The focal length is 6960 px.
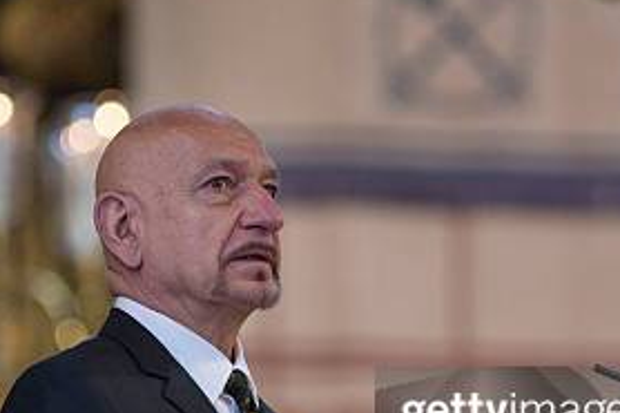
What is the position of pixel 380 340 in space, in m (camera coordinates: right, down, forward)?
(0.22, 0.42, 21.86)

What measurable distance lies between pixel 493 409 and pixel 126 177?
2.33 ft

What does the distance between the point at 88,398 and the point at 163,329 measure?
320 millimetres

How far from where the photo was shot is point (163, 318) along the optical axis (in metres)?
8.61

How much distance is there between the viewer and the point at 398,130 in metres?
22.0

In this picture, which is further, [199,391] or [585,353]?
[585,353]

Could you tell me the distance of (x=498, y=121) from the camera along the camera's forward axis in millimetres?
22182

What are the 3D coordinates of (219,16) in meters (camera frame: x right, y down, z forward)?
(-0.28, -0.60, 21.93)

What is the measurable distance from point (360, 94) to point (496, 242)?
0.64m

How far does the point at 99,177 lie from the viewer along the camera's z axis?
8.75 metres

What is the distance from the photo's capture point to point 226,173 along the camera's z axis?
8.65 meters

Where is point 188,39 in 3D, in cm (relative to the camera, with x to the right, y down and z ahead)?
(-38, -53, 2190)

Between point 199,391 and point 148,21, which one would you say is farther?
point 148,21

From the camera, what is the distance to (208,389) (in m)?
8.56

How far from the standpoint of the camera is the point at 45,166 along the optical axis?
22996 millimetres

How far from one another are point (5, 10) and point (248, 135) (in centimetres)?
1445

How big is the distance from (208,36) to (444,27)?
2.52ft

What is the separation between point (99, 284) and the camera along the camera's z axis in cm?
2282

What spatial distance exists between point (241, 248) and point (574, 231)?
13.6 meters

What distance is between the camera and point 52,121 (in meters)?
23.2
